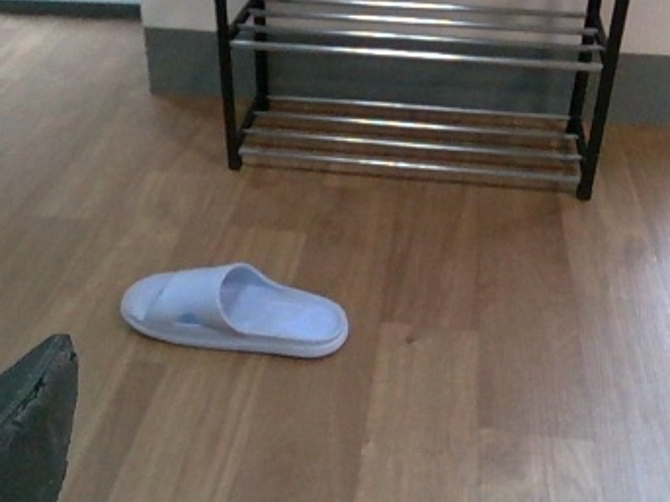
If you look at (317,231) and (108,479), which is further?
(317,231)

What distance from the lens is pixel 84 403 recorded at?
30.22 inches

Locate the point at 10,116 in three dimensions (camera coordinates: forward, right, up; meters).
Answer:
(1.249, -0.528, 0.220)

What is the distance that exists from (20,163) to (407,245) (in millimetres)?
586

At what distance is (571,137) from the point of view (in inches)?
47.05

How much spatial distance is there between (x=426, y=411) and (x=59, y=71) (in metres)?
0.981

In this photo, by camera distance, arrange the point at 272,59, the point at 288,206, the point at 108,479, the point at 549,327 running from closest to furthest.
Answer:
the point at 108,479 < the point at 549,327 < the point at 288,206 < the point at 272,59

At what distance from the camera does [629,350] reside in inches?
32.45

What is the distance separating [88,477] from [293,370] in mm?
218

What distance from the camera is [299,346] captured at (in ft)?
2.649

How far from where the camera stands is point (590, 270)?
3.036ft

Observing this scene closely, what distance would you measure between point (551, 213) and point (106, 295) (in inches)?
22.43

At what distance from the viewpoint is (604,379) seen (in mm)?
793

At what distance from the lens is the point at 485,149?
3.784ft

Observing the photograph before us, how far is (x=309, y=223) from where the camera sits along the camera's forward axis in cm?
100.4

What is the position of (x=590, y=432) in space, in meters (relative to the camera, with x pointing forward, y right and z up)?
(0.741, 0.239, -0.169)

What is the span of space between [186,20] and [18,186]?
37.1 cm

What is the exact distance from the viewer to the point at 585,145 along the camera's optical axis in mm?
1103

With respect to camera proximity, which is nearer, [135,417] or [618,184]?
[135,417]

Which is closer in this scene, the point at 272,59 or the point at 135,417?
the point at 135,417

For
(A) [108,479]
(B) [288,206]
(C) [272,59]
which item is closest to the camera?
(A) [108,479]

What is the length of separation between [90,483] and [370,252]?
0.415 meters

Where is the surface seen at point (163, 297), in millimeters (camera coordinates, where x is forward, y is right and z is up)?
(831, -182, -48)
